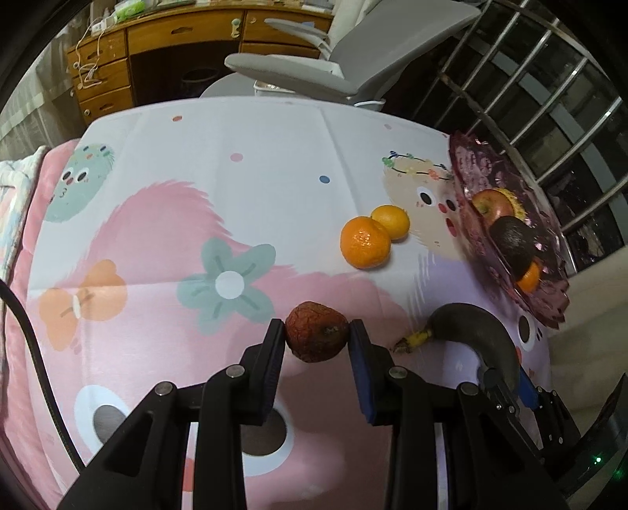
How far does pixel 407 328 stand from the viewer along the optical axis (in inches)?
7.38

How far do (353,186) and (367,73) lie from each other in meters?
0.378

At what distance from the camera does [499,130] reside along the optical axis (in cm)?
38.5

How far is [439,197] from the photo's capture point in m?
0.269

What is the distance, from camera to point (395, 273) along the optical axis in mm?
205

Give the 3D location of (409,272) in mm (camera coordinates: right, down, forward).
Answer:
(88, 6, 210)

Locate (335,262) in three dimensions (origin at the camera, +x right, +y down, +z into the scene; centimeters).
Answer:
(1.8, -0.3, 19.4)

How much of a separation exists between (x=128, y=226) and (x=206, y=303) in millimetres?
101

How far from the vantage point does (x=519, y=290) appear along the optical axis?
0.490ft

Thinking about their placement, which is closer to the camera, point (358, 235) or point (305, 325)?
point (305, 325)

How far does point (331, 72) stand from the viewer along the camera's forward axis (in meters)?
0.613

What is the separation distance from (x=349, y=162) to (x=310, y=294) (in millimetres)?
158

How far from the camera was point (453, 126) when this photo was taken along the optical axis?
0.526 metres

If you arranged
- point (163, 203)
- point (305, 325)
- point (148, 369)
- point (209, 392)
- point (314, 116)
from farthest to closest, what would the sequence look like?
point (314, 116)
point (163, 203)
point (148, 369)
point (305, 325)
point (209, 392)

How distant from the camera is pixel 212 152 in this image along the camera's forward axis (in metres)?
0.208

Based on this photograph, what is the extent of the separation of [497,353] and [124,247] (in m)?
0.323

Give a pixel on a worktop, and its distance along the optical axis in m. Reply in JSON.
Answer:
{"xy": [243, 130], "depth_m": 0.230}

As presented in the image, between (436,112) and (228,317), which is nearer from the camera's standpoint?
(228,317)
